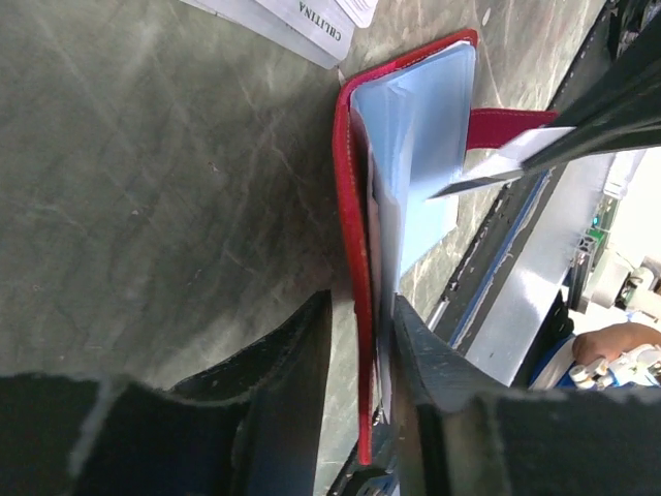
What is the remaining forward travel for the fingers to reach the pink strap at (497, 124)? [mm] 100 mm
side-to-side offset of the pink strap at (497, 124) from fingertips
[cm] right: 6.1 cm
